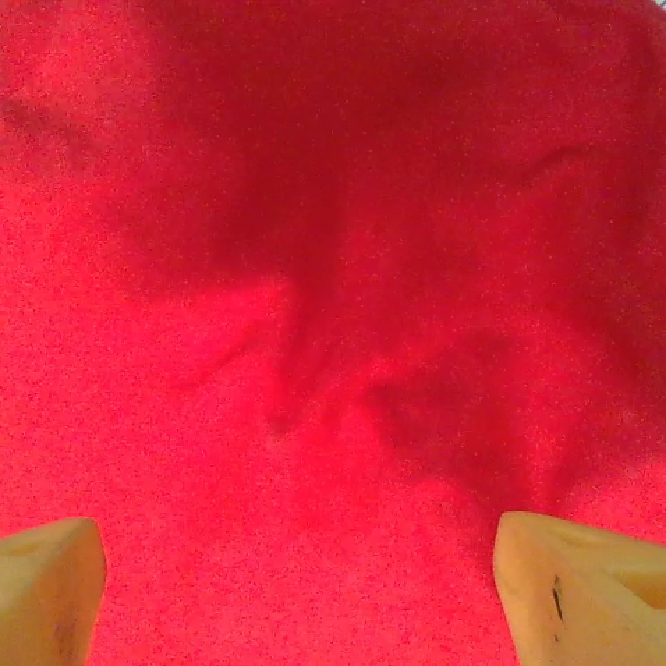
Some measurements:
[request] What's the left/right, up/down, in/out move that gets the jaws onto the red cloth at column 290, row 291?
[reply] 0.001 m left; 0.018 m up; 0.073 m forward
